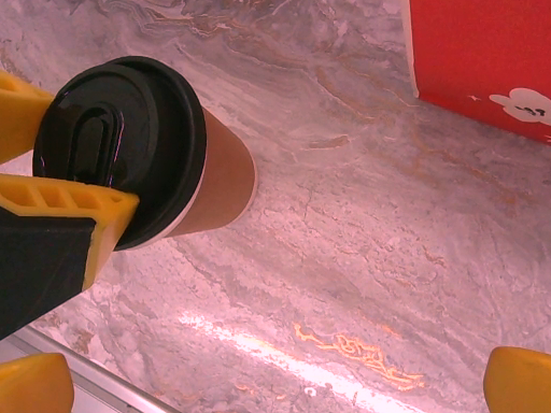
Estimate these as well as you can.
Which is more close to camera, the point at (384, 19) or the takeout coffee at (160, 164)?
The takeout coffee at (160, 164)
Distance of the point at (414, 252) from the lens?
Around 23.2 cm
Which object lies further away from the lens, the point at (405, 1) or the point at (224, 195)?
The point at (224, 195)
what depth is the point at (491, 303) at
Around 21.7 cm
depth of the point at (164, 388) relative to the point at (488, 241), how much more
Around 6.3 cm
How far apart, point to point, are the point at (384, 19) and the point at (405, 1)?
Around 11.8 cm
